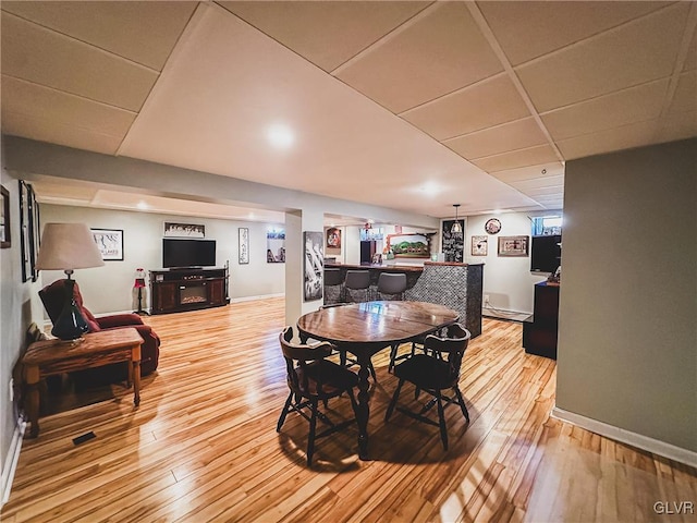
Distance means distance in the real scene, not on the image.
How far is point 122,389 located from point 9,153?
2.36 m

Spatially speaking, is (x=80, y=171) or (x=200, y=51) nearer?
(x=200, y=51)

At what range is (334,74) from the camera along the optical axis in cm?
133

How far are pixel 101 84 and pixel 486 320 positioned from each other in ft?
21.7

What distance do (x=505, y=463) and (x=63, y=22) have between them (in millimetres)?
3224

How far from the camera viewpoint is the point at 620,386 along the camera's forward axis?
2.28 m

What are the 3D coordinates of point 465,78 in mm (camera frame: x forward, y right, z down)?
(1354, 555, -865)

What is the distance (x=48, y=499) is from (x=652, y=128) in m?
4.33

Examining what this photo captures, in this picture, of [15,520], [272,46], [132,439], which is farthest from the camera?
[132,439]

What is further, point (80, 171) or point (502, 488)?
point (80, 171)

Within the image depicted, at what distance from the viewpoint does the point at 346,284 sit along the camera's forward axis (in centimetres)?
525

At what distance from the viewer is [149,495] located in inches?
67.2

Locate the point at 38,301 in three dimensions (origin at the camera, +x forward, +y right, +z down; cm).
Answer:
(471, -511, 66)

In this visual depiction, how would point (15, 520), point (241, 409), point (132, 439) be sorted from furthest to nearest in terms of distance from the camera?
point (241, 409) > point (132, 439) > point (15, 520)

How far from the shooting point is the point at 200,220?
7414 mm

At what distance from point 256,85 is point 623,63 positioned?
164cm

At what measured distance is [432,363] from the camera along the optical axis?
2.51m

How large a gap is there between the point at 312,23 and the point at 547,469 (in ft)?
9.36

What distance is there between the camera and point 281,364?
3705mm

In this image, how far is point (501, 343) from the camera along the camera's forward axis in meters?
4.58

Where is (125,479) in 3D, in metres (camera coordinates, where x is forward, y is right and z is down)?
(1.82, -1.42, 1.39)

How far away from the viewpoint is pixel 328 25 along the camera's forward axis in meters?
1.02

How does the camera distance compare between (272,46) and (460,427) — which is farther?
(460,427)
